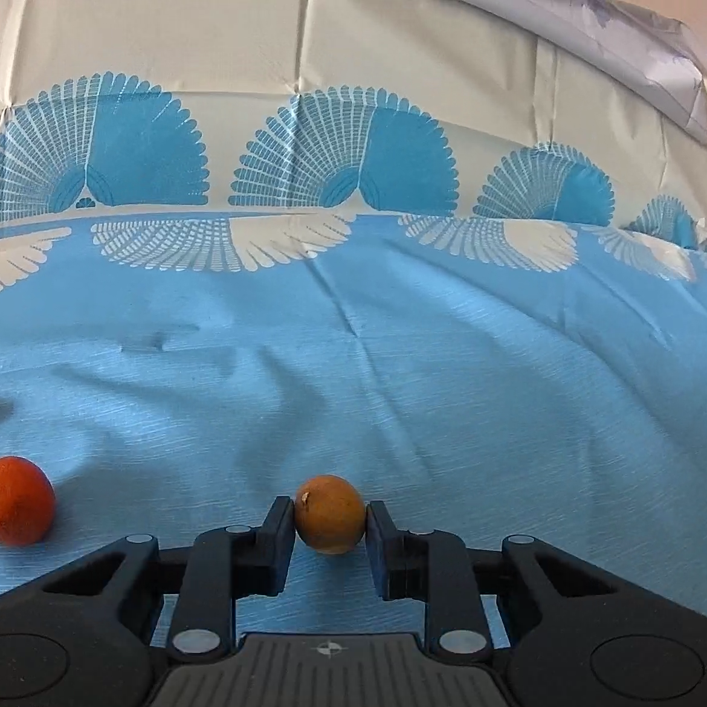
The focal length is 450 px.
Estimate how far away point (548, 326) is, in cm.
30.3
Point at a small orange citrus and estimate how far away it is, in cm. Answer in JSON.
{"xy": [10, 500], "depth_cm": 13.6}
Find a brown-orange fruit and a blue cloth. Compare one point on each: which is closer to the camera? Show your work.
Brown-orange fruit: at (329, 507), depth ≈ 12.9 cm
Blue cloth: at (614, 412), depth ≈ 23.5 cm
Comparison: 12.9 < 23.5
Answer: brown-orange fruit
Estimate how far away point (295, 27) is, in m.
0.357
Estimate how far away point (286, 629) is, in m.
0.137
